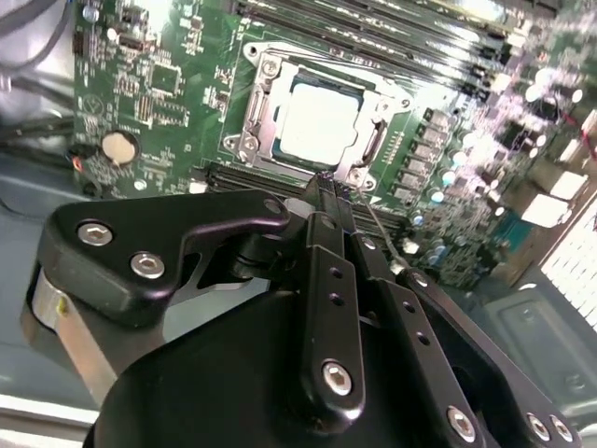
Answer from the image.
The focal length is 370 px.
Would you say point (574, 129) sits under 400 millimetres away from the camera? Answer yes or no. Yes
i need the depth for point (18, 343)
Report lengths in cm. Roughly 15 centimetres from the viewpoint.
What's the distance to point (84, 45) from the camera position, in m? About 0.20 metres from the camera.
